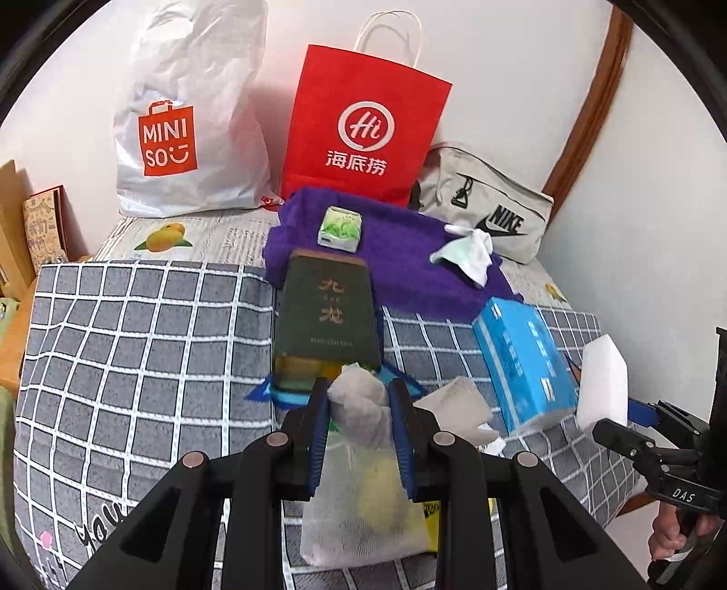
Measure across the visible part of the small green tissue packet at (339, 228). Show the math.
True size ≈ 5.6 cm
Endpoints: (321, 224), (361, 234)
Apparent size = √((361 − 321)² + (234 − 224)²) = 41 px
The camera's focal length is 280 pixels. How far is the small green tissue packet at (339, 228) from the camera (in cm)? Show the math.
Distance = focal length × true size / apparent size = 280 × 5.6 / 41 = 38.2 cm
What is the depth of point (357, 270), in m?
0.26
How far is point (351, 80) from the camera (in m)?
0.29
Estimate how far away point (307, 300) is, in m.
0.22
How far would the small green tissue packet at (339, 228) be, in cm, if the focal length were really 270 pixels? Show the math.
Distance = focal length × true size / apparent size = 270 × 5.6 / 41 = 36.9 cm
